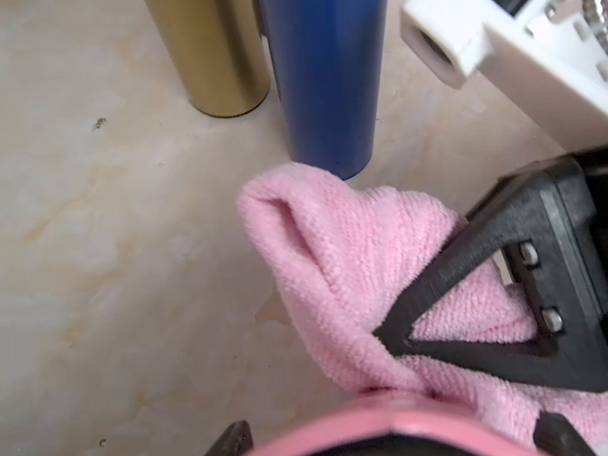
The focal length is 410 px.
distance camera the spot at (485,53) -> 0.129 meters
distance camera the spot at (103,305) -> 0.287 meters
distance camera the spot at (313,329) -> 0.136 meters
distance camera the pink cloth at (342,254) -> 0.129 meters
